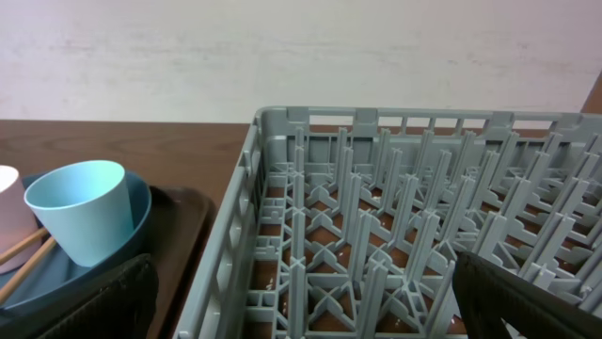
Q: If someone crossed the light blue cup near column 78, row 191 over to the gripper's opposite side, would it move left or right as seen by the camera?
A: right
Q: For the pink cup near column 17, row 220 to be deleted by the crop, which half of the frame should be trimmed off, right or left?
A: left
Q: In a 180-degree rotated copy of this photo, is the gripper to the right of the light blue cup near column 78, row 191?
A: no
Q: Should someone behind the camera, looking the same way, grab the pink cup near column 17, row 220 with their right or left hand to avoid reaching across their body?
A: left
